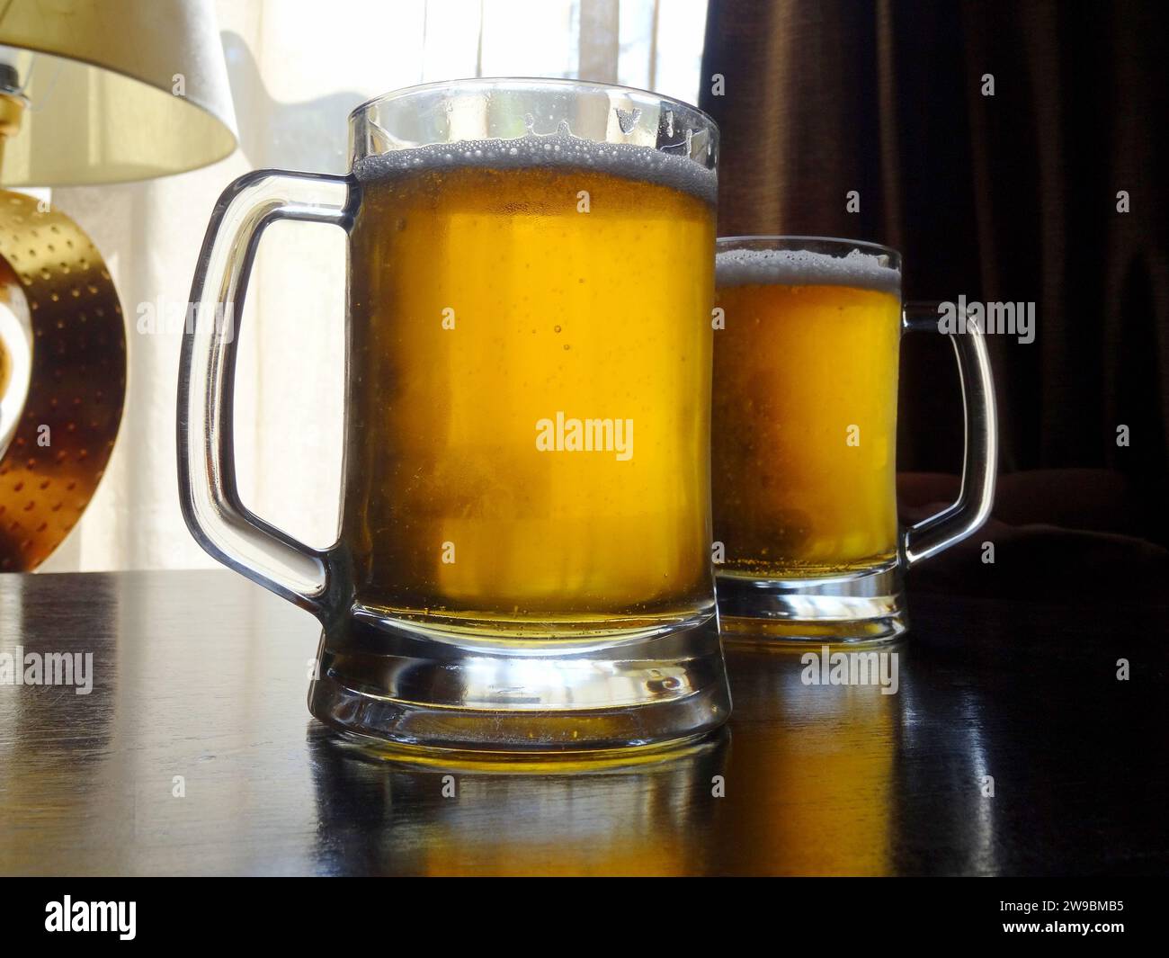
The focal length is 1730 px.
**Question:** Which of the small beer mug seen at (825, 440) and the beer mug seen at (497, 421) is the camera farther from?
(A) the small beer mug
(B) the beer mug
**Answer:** (A)

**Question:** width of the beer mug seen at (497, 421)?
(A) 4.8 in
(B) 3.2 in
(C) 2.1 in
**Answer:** (A)

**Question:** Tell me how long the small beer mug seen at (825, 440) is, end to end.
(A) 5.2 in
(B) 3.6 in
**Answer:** (A)

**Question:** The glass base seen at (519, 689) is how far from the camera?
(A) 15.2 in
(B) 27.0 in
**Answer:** (A)

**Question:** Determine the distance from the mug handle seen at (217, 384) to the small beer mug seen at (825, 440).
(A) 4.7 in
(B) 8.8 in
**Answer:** (B)

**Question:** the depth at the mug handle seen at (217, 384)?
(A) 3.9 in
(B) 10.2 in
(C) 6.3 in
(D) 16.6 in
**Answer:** (D)

